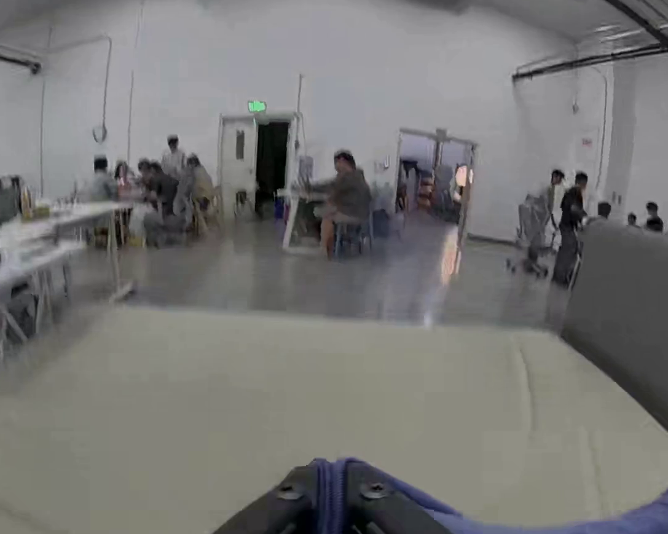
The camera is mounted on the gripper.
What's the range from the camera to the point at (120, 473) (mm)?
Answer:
about 474 millimeters
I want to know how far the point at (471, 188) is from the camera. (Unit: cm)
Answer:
about 696.1 centimeters
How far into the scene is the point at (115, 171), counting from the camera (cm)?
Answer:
about 530.7 centimeters
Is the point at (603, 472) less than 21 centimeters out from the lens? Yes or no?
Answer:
no
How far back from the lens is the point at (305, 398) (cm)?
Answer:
about 77.6 centimeters
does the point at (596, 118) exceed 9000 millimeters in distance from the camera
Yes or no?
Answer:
no
